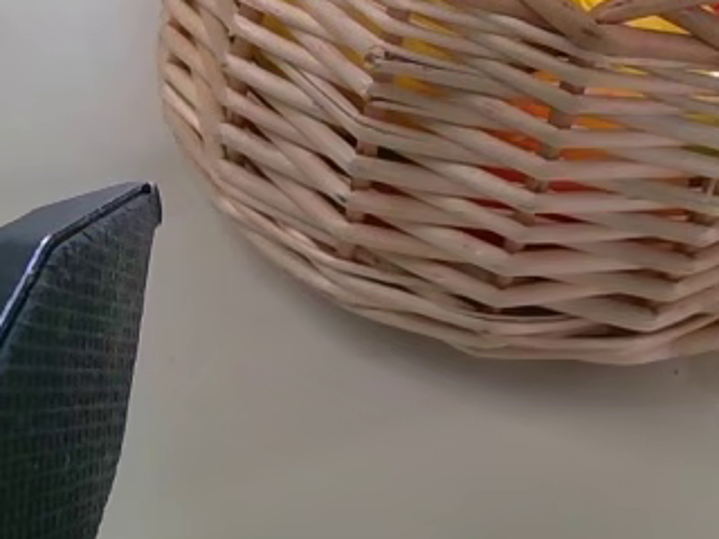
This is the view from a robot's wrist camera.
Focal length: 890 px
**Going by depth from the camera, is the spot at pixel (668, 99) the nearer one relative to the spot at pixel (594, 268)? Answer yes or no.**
Yes

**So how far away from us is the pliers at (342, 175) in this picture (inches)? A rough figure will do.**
I can't see the pliers here.

